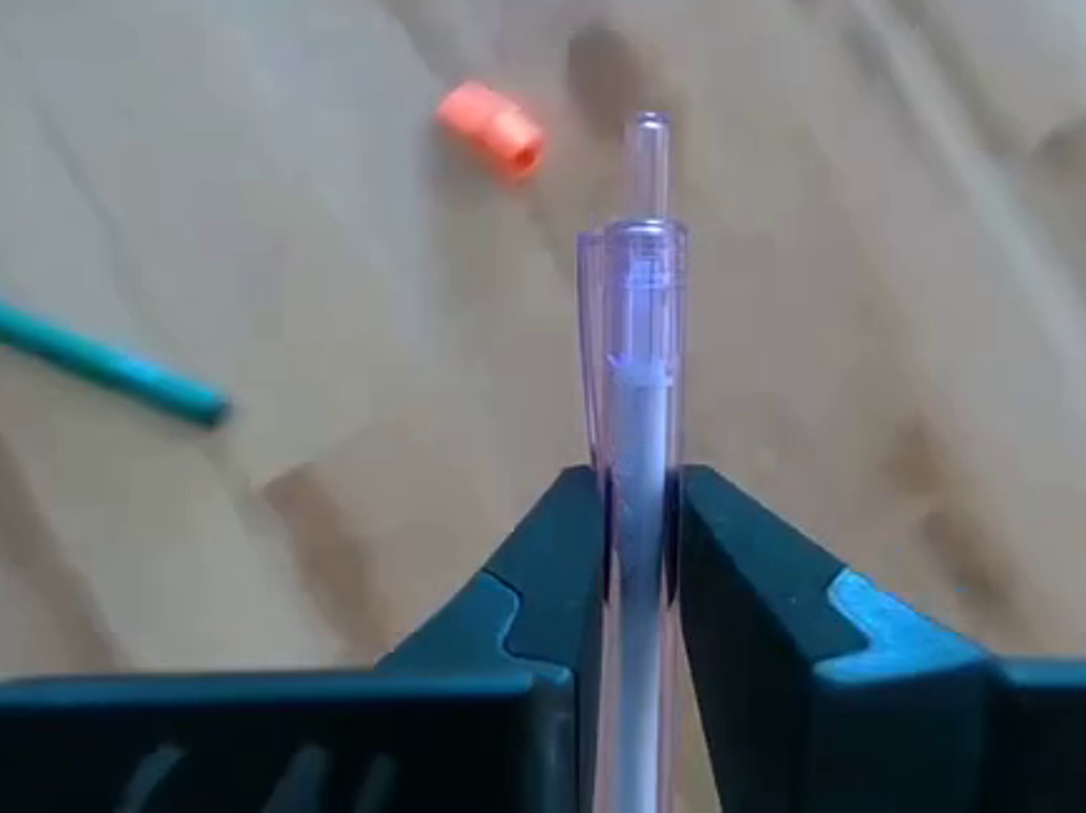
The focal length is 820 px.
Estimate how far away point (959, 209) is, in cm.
18.0
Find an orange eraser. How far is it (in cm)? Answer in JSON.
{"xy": [492, 126], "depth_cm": 17.8}
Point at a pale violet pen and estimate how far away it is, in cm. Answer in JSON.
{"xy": [628, 362], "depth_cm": 10.4}
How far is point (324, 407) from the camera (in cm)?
17.7
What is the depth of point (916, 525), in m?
0.177
